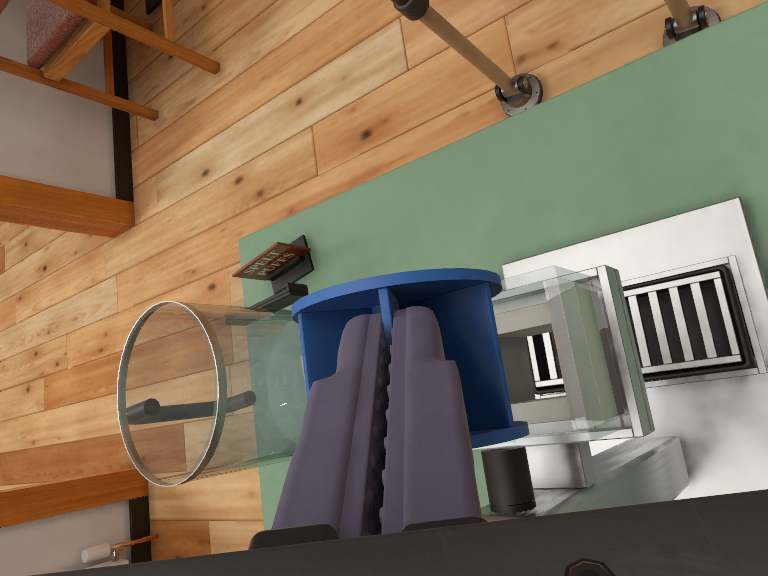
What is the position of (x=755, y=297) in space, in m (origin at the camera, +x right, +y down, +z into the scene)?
(0.216, 0.006, 0.331)

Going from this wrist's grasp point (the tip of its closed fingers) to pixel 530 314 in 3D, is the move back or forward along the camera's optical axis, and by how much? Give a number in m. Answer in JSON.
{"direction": "forward", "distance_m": 0.088}

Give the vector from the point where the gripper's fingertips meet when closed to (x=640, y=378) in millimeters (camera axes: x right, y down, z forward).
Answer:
(94, 20, 64)

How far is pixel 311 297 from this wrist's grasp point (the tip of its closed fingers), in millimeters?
26

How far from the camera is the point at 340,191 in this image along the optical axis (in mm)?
1603

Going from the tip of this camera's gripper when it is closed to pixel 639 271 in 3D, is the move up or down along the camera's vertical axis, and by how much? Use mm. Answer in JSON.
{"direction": "up", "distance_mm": 26}

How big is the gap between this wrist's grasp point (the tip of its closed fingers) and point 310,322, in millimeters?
26

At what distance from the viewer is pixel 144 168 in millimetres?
2278

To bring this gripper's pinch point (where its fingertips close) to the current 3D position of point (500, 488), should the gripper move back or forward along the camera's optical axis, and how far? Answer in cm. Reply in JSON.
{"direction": "forward", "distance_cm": 4.5}

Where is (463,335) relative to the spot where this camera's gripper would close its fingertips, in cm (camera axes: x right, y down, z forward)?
(1.9, -0.2, 0.6)

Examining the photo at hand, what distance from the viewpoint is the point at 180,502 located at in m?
1.952

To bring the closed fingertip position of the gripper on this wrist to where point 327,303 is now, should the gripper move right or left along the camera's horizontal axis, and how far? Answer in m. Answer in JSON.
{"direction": "left", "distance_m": 0.018}

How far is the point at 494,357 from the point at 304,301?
2.10 inches

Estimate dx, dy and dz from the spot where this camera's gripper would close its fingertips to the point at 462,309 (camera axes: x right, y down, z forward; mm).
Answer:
(19, -9, 7)

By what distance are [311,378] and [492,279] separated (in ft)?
0.187

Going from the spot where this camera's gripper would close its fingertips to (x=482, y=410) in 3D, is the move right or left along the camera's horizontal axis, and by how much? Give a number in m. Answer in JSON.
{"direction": "right", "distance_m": 0.023}

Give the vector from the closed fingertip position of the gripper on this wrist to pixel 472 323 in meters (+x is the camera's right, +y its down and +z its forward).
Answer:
(0.021, -0.005, 0.005)

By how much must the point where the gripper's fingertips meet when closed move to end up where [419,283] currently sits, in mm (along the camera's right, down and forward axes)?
(6, -16, -6)

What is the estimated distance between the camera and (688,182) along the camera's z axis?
365mm

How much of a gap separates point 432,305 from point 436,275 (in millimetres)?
22
